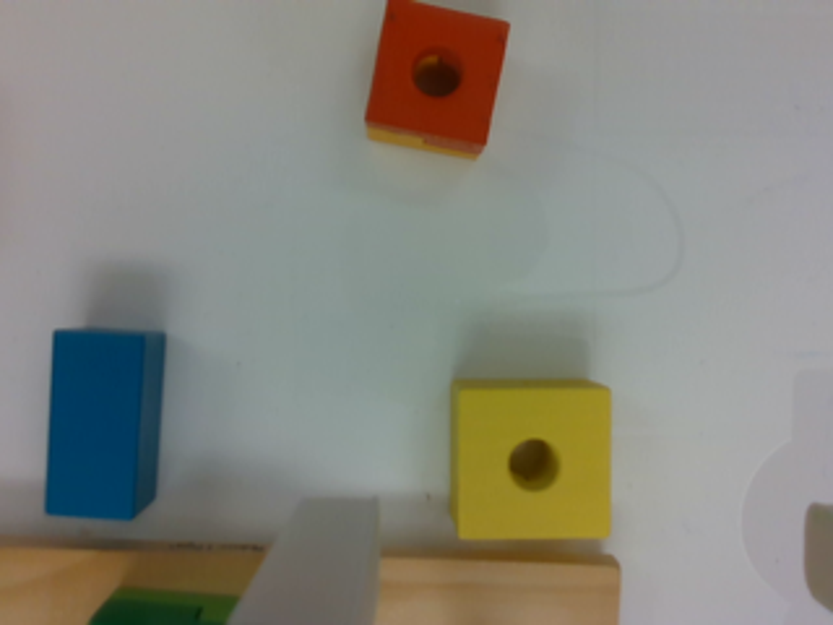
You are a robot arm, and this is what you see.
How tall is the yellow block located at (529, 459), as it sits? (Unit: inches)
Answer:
1.2in.
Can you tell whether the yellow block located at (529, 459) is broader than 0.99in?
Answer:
Yes.
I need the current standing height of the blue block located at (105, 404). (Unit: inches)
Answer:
1.1in.
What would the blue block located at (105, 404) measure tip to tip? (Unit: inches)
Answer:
2.3in.
